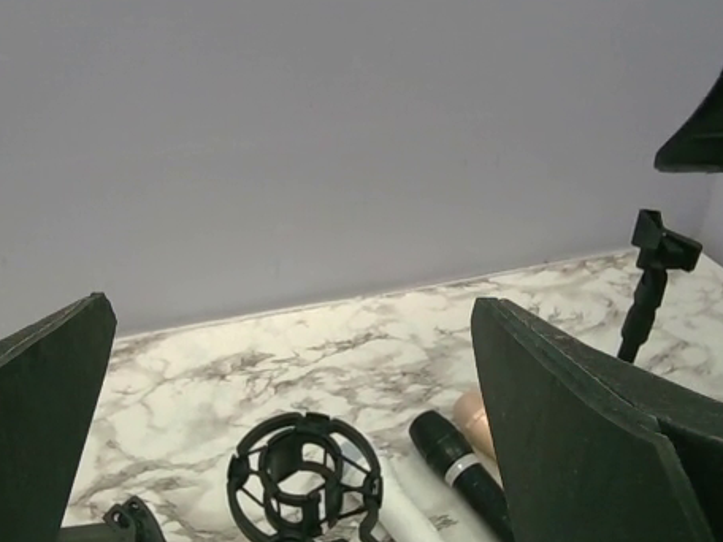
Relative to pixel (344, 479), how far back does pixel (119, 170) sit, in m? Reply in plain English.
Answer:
0.239 metres.
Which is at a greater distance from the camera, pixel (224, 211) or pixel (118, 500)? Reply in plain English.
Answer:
My answer is pixel (224, 211).
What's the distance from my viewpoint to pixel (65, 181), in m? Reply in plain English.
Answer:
That's 0.625 metres.
